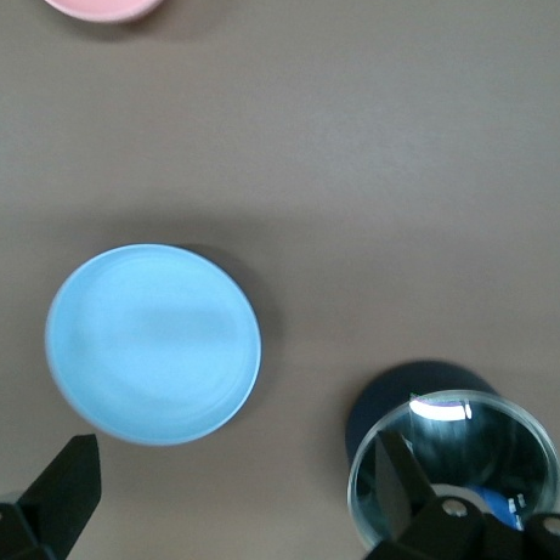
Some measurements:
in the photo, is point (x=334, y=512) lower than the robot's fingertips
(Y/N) Y
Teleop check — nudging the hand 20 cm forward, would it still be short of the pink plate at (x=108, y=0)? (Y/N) Y
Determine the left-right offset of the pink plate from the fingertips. 12.5 cm left
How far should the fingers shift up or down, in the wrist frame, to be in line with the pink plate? 26.2 cm up
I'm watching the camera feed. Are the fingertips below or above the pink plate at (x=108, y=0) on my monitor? below
